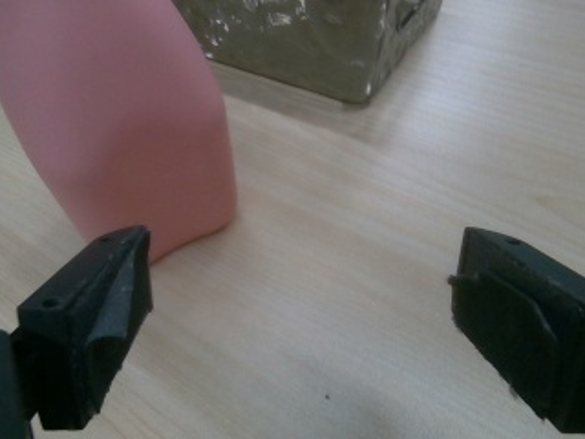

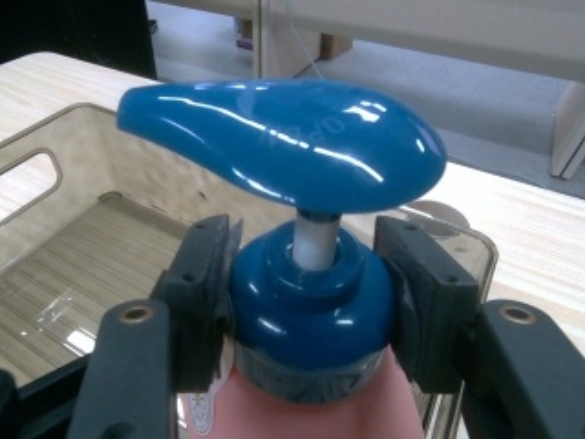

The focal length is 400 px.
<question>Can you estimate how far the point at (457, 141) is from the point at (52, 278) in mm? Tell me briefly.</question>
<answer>approx 1637 millimetres</answer>
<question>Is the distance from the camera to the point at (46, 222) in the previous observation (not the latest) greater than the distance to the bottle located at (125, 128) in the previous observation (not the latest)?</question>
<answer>Yep.</answer>
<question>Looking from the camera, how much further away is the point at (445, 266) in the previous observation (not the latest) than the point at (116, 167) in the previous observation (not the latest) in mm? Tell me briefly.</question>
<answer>Approximately 44 millimetres.</answer>
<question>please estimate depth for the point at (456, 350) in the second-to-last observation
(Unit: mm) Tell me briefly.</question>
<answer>Around 149 millimetres.</answer>
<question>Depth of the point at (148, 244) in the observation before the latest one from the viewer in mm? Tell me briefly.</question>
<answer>About 92 millimetres.</answer>
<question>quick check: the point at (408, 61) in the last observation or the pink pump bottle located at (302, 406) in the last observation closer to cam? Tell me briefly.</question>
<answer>It's the pink pump bottle located at (302, 406) in the last observation.</answer>
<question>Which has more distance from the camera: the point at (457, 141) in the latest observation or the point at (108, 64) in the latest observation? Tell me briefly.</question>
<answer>The point at (457, 141) in the latest observation, I'd say.</answer>
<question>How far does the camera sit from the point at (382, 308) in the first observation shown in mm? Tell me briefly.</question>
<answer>Approximately 159 millimetres.</answer>
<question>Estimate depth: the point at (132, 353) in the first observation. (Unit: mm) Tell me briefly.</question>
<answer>Maybe 146 millimetres.</answer>
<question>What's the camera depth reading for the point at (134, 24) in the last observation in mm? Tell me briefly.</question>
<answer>Depth: 1297 millimetres.</answer>
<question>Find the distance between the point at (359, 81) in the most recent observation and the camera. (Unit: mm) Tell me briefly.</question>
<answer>Its depth is about 1976 millimetres.</answer>
